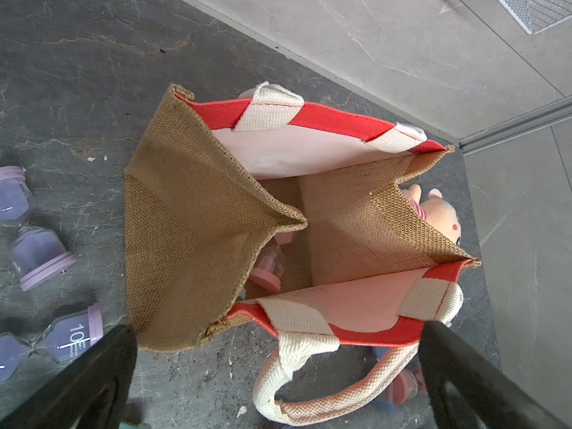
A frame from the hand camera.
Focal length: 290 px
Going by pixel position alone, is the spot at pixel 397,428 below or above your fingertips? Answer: below
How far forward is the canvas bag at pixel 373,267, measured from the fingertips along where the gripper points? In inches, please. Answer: 6.9 in
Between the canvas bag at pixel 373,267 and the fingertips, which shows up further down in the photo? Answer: the fingertips
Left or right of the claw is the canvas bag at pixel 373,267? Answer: right
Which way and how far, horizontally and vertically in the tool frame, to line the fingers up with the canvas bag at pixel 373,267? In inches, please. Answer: right 4.0 in; down 5.2 in
